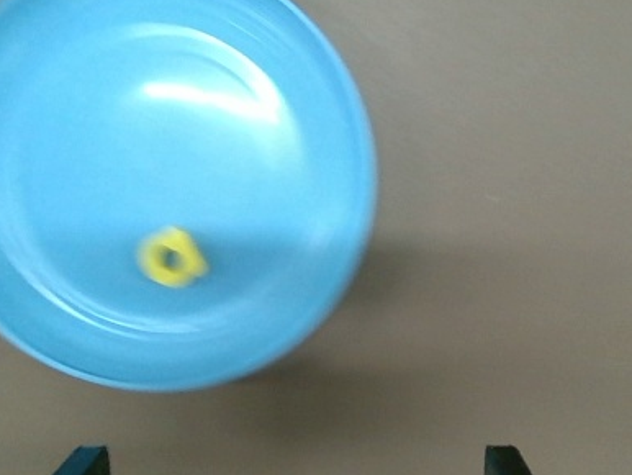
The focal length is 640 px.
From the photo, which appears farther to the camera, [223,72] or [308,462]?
[308,462]

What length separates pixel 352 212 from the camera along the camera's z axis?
28.9 centimetres

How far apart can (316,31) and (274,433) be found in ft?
0.65

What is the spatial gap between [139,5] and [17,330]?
0.16m

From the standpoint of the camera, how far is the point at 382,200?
310mm

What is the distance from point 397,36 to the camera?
0.983 ft

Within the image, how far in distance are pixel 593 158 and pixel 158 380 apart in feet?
0.78

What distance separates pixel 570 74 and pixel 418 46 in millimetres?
77

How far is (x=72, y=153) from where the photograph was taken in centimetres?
30.0

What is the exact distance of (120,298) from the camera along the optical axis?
30.8cm

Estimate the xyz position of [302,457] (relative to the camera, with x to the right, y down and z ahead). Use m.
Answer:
(-0.007, 0.113, 0.328)

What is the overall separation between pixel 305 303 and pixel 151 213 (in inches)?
3.35

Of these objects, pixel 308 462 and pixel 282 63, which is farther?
pixel 308 462

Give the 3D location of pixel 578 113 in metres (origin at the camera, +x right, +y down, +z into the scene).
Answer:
(0.130, -0.061, 0.306)

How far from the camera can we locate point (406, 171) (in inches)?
12.15

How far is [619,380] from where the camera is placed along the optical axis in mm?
326

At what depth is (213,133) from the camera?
30.0cm

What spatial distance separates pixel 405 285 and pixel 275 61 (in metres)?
0.12

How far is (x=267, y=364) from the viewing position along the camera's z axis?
1.052 feet

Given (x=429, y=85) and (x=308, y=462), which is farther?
(x=308, y=462)

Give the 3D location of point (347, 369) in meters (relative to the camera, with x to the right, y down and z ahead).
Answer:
(0.016, 0.066, 0.322)
